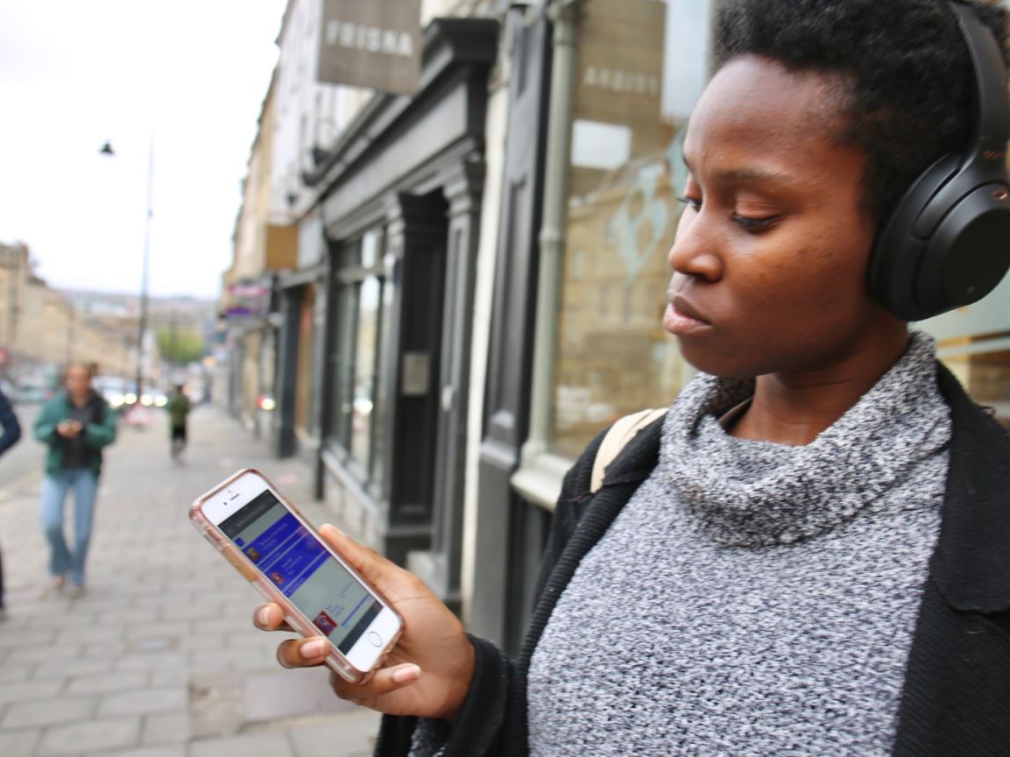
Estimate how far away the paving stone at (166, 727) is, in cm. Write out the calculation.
Edge pixels: (143, 728), (189, 728)
True size ~ 21.6 cm
Size in the image = 189 - 143 = 46 px
Focal length ~ 910 px
Distance = focal length * true size / size in the image = 910 * 21.6 / 46 = 427.3 cm
